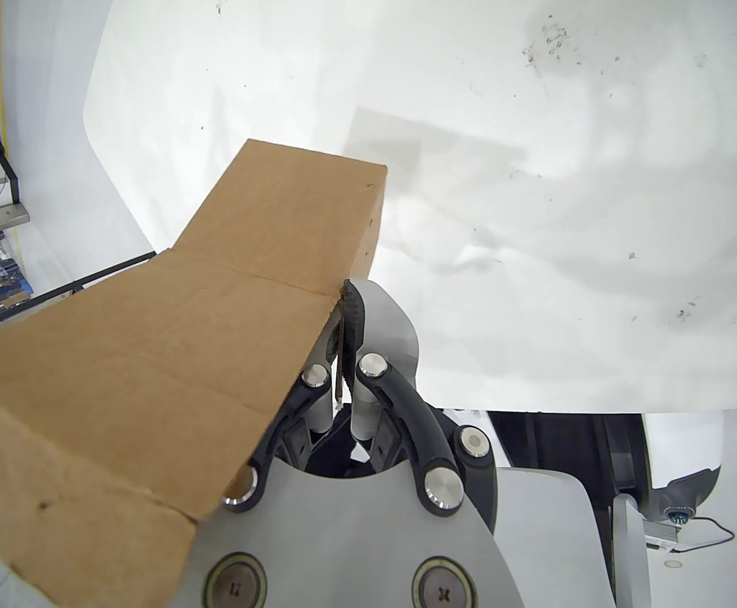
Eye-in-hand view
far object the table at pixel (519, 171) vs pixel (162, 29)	pixel (162, 29)
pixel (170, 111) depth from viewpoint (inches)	12.4
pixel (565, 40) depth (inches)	5.3
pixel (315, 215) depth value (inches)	5.0
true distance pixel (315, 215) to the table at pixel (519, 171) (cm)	14.7
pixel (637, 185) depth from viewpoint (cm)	14.7
